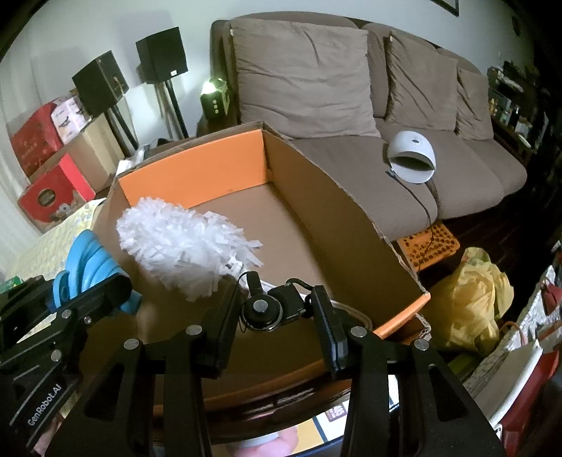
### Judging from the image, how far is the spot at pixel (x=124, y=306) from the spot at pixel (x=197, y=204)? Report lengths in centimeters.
about 24.5 centimeters

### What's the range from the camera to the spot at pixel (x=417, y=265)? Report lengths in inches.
about 26.9 inches

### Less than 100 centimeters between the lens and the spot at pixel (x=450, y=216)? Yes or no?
yes

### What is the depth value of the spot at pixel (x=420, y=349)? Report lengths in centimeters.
about 6.0 centimeters

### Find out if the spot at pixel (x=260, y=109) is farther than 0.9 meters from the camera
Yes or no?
no

